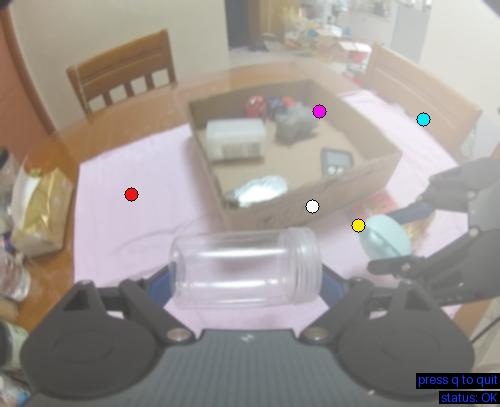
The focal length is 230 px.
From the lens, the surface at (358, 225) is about twenty-seven centimetres away.
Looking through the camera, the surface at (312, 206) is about twenty-six centimetres away.
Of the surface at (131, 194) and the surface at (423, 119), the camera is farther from the surface at (423, 119).
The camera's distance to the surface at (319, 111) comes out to forty-one centimetres.
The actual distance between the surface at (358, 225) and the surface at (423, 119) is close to forty-seven centimetres.
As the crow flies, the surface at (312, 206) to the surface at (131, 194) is twenty-six centimetres.
